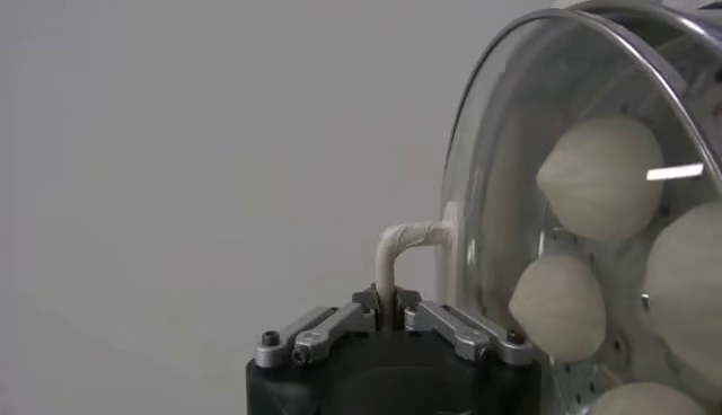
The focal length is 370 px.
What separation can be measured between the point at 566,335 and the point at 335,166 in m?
0.39

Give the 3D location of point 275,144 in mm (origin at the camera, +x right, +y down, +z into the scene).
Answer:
(-129, -103, 560)

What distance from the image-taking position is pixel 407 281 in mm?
542

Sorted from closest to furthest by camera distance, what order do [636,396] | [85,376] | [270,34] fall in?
[636,396]
[85,376]
[270,34]

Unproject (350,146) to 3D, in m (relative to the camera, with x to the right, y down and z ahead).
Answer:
(-0.017, -0.102, 0.563)

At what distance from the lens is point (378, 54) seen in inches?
22.75

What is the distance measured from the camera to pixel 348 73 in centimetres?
57.4

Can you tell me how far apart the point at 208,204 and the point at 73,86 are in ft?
0.86

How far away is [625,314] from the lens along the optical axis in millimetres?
231

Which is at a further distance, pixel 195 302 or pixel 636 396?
pixel 195 302

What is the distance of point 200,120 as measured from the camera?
1.783ft

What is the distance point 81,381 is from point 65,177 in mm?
278

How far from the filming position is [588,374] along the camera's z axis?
0.873ft

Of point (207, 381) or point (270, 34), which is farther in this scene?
point (270, 34)

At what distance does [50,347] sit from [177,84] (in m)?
0.40

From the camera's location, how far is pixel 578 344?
0.821ft

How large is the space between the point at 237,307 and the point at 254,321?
0.102ft

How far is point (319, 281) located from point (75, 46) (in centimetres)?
49.5

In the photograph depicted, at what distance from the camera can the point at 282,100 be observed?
0.57 m

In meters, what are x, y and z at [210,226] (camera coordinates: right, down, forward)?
(-0.214, 0.018, 0.526)

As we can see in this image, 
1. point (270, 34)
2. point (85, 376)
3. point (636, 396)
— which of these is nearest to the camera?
point (636, 396)

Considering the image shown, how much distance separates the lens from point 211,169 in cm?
53.7

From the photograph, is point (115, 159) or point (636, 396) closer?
point (636, 396)
